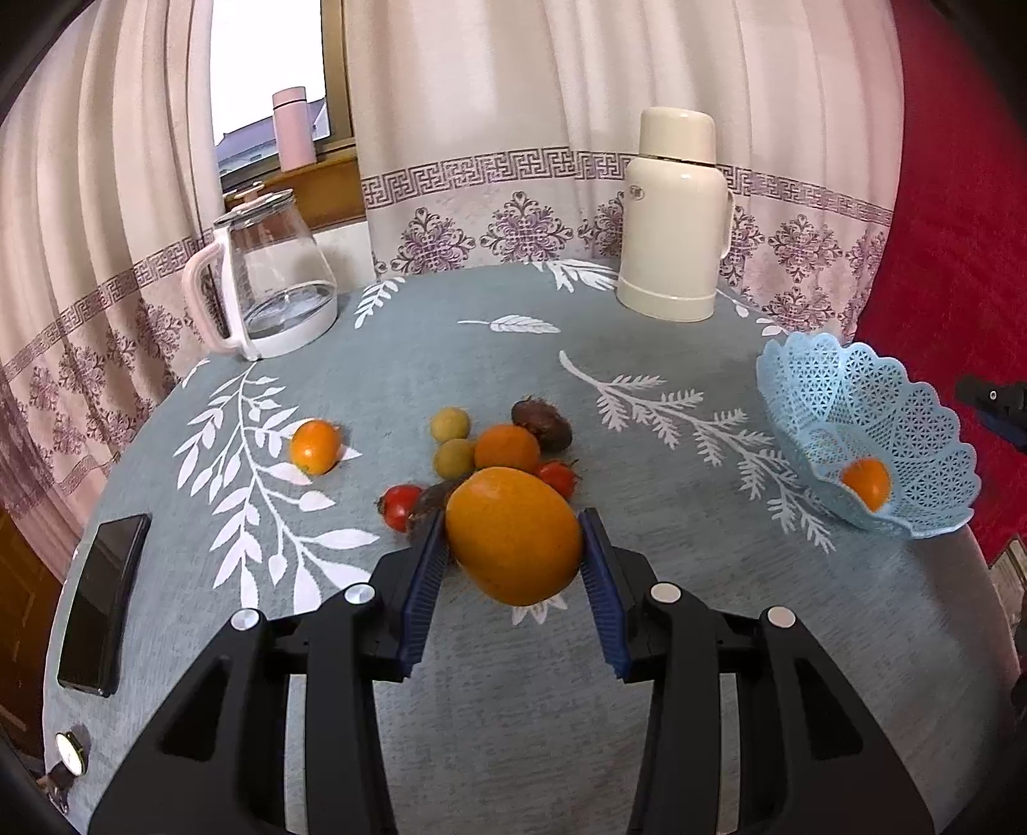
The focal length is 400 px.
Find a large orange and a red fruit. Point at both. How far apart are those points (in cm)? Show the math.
Large orange: pixel (511, 532), depth ≈ 10.2 cm
Red fruit: pixel (569, 480), depth ≈ 22.2 cm
Offset across the image ≈ 3.4 cm
Depth offset = 22.2 − 10.2 = 12.0 cm
Distance = √(offset across the image² + depth offset²) = √(3.4² + 12.0²) = 12.5 cm
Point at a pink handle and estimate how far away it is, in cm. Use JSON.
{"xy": [194, 268], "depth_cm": 29.7}
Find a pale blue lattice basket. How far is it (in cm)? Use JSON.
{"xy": [839, 404], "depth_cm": 26.1}
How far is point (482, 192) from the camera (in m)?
0.543
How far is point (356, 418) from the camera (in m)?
0.307
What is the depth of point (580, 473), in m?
0.247
